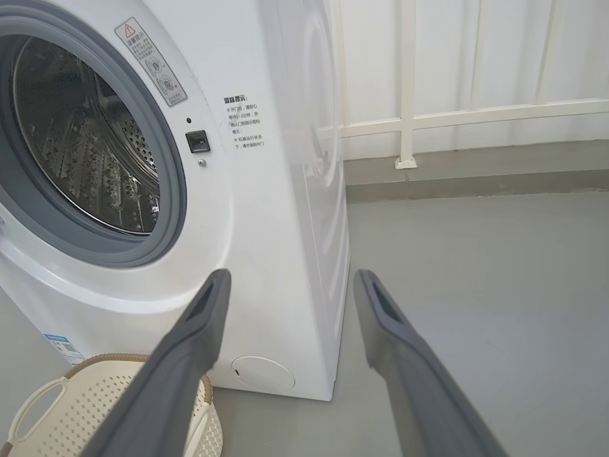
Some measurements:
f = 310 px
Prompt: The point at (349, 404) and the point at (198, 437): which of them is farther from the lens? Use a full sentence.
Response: Given the point at (349, 404) and the point at (198, 437), the farther one from the lens is the point at (349, 404).

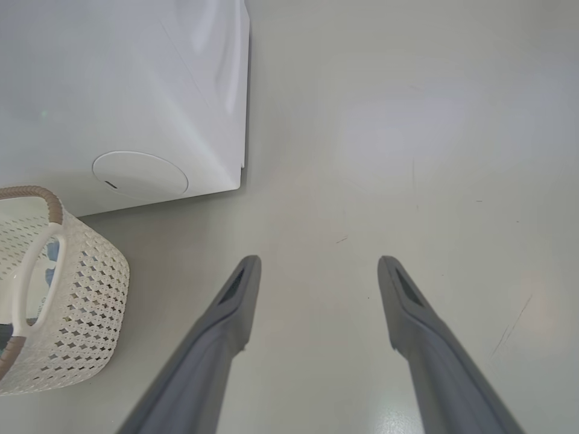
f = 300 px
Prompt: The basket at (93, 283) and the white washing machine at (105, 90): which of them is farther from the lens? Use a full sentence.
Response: Given the basket at (93, 283) and the white washing machine at (105, 90), the farther one from the lens is the basket.

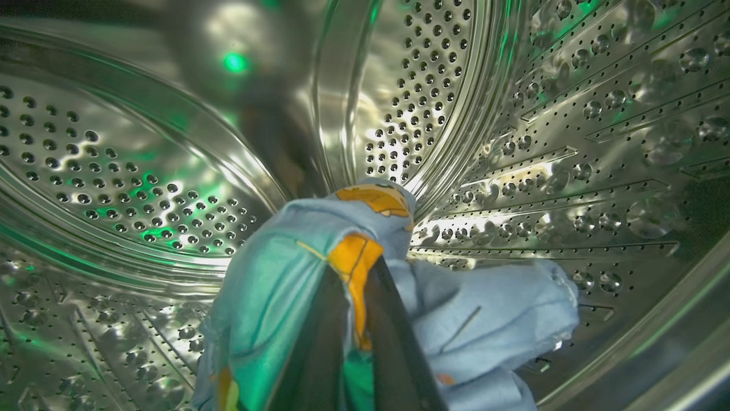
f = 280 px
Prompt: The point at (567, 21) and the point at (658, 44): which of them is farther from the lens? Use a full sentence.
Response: Given the point at (567, 21) and the point at (658, 44), the farther one from the lens is the point at (567, 21).

